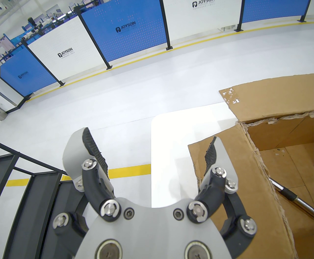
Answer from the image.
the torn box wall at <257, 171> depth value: 0.6 feet
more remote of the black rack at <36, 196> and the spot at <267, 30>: the spot at <267, 30>
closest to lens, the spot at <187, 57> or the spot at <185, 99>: the spot at <185, 99>
